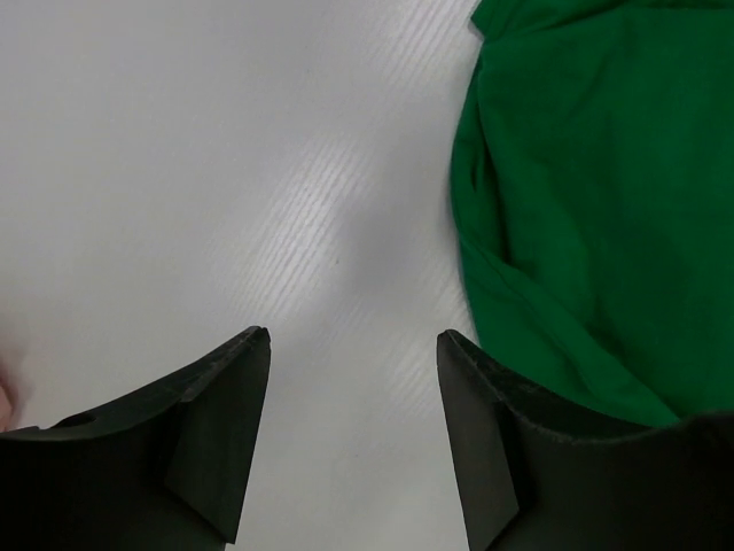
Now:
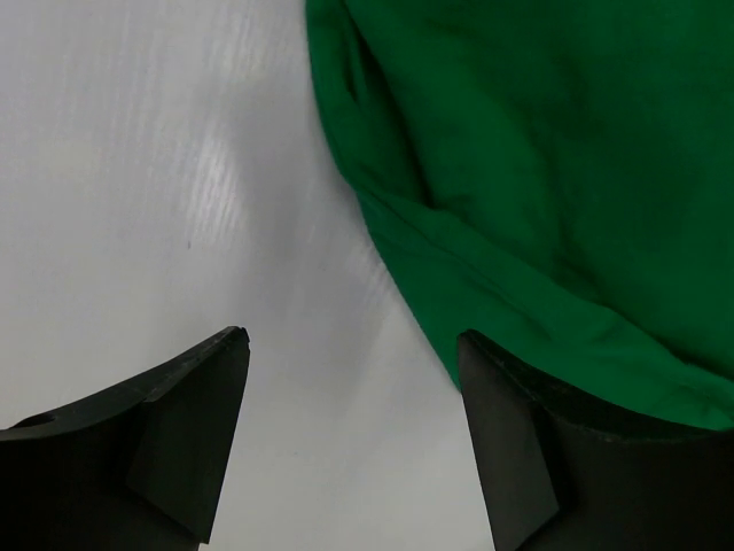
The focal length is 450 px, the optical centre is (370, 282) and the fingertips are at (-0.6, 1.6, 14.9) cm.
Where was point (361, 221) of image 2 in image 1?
[458, 268]
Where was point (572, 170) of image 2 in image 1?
[608, 259]
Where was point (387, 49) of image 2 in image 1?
[502, 163]
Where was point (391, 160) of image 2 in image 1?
[489, 228]
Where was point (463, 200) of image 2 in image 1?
[531, 265]
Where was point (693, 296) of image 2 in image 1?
[690, 365]
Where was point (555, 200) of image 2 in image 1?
[594, 280]
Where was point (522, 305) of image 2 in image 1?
[563, 349]
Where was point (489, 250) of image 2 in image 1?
[545, 301]
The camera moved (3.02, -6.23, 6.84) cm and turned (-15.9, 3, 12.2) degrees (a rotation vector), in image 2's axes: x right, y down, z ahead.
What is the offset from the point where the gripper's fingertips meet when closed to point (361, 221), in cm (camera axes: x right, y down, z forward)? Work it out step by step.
Match in image 1: (458, 268)
Lens distortion: small
Without the rotation = (458, 268) rotated by (15.9, -3, -12.2) degrees = (419, 123)
Disparity in y = 123 - 221 = -98 px
Pixels from centre = 123 - 282 = -159 px
Depth = (focal length · move down - pixels from centre · move ahead) / disparity = (450 · (-6.23) - (-159) · 6.84) / (-98) = (-2803.5 - (-1087.56)) / (-98) = -1715.94 / (-98) = 17.5 cm
Right of the camera = (x - centre x) · depth / focal length = (361 - 370) · 17.5 / 450 = -0.3 cm
Down from the camera = (y - centre y) · depth / focal length = (221 - 282) · 17.5 / 450 = -2.4 cm
Offset = (right, down, depth) - fingertips = (-0.3, -2.4, 17.5) - (-0.6, 1.6, 14.9) = (0.3, -4.0, 2.6) cm
Between the fingers? no
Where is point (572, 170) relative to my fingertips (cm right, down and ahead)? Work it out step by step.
Match in image 1: (608, 259)
Lens distortion: small
Without the rotation = (608, 259) rotated by (15.9, -3, -12.2) degrees = (570, 81)
Disparity in y = 81 - 170 = -89 px
Pixels from centre = 81 - 282 = -201 px
Depth = (focal length · move down - pixels from centre · move ahead) / disparity = (450 · (-6.23) - (-201) · 6.84) / (-89) = (-2803.5 - (-1374.84)) / (-89) = -1428.66 / (-89) = 16.1 cm
Right of the camera = (x - centre x) · depth / focal length = (572 - 370) · 16.1 / 450 = 7.2 cm
Down from the camera = (y - centre y) · depth / focal length = (170 - 282) · 16.1 / 450 = -4.0 cm
Offset = (right, down, depth) - fingertips = (7.2, -4.0, 16.1) - (-0.6, 1.6, 14.9) = (7.8, -5.6, 1.2) cm
Between the fingers? no
